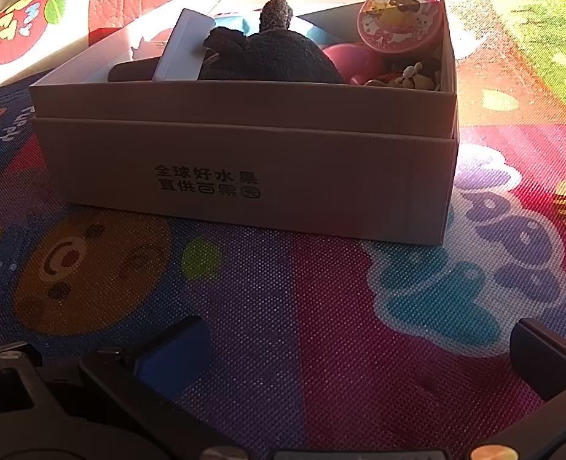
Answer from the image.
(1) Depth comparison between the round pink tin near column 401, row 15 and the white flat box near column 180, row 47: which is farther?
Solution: the round pink tin
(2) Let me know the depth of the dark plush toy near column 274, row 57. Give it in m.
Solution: about 0.189 m
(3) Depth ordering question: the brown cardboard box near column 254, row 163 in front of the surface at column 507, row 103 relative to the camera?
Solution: yes
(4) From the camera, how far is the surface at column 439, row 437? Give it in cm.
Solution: about 12.3 cm
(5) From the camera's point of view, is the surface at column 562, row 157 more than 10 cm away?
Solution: yes
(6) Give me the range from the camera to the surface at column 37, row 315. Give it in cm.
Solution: about 17.7 cm
